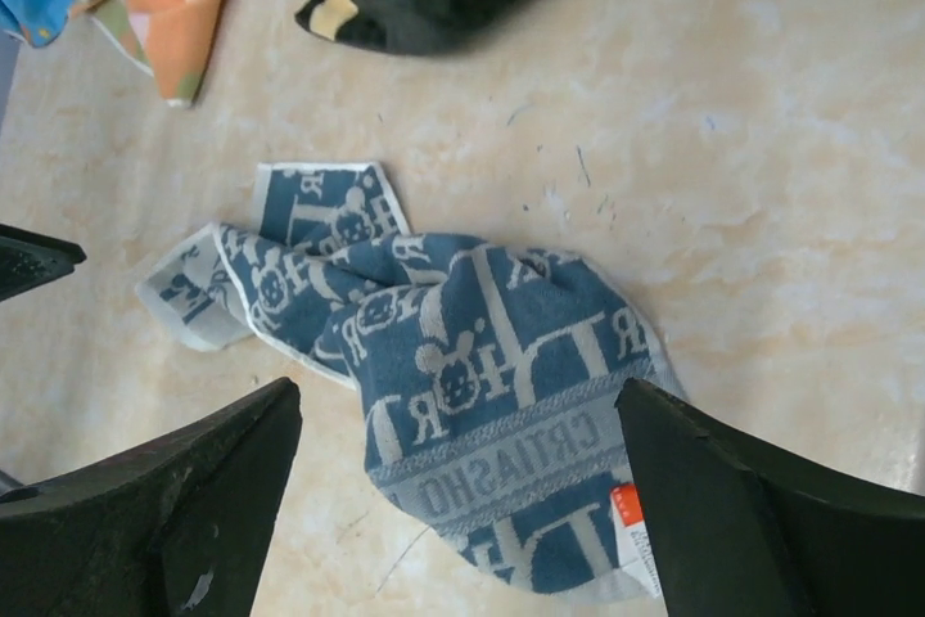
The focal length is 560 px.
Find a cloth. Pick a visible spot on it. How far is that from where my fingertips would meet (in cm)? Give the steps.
Where the fingertips would meet: pixel (463, 389), depth ≈ 14.9 cm
Cloth: pixel (487, 341), depth ≈ 26.8 cm
Ahead = object depth - fingertip depth = 26.8 - 14.9 = 11.9 cm
Right of the fingertips ≈ 0.8 cm
Down from the fingertips ≈ -0.7 cm
Total distance = sqrt(ahead^2 + right^2 + down^2) = sqrt(11.9^2 + 0.8^2 + (-0.7)^2) = 11.9 cm
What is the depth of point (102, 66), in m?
0.559
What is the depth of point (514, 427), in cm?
26.7
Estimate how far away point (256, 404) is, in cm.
12.0
